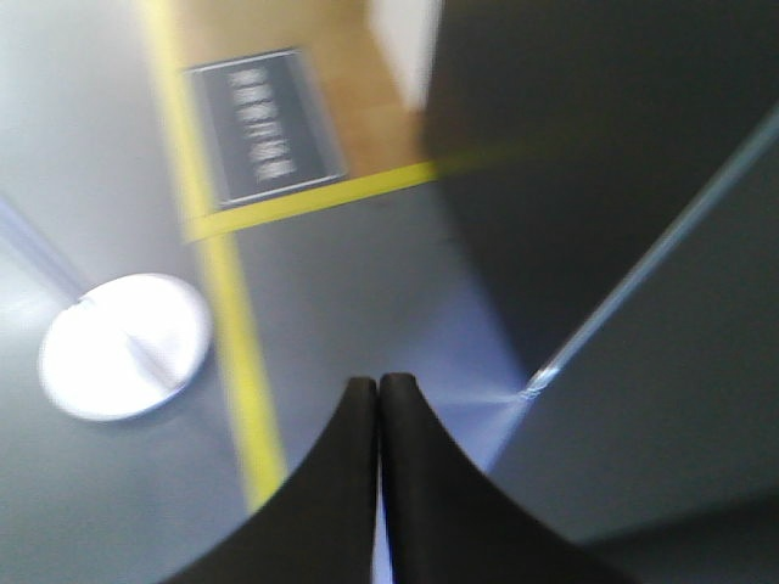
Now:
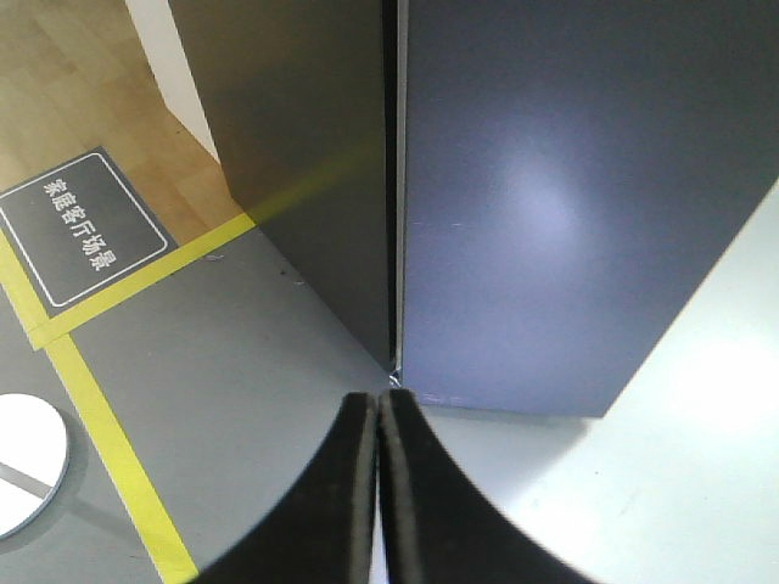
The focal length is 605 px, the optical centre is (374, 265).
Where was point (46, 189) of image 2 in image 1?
[239, 76]
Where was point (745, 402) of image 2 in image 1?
out of view
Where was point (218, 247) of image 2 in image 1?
[390, 192]
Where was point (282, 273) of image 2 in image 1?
[448, 241]
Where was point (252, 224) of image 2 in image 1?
[433, 176]
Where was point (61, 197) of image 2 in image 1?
[251, 90]
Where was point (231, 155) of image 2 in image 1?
[445, 108]
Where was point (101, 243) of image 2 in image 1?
[278, 151]
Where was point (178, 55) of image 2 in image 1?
out of view
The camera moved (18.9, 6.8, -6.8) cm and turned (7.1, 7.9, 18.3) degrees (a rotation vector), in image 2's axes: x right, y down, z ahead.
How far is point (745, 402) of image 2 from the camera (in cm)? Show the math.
Match in image 1: out of view, so can't triangulate
Depth by eye ~ 115.4 cm
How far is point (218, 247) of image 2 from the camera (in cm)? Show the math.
Match in image 1: (390, 192)
Lens distortion: small
Without the rotation = (390, 192) rotated by (-7.1, -7.9, -18.3) degrees = (296, 278)
Shift in x = 296 - 218 = 78 px
Pixels from centre = 296 - 374 = -78 px
Depth = (focal length * move right - pixels from centre * move ahead) / shift = (605 * 18.9 - (-78) * (-6.8)) / 78 = (11434.5 - 530.4) / 78 = 10904.1 / 78 = 139.8 cm
